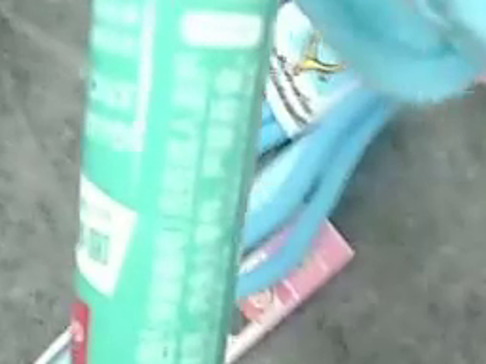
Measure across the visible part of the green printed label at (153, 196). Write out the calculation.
True size ≈ 2.0 cm
Edge pixels: (79, 187), (241, 207)
Apparent size = √((241 - 79)² + (207 - 187)²) = 163 px
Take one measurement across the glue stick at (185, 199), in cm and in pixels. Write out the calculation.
True size ≈ 2.0 cm
Edge pixels: (80, 193), (243, 203)
Apparent size = √((243 - 80)² + (203 - 193)²) = 163 px
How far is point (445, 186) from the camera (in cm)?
22.8
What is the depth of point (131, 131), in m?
0.10
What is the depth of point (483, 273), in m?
0.23
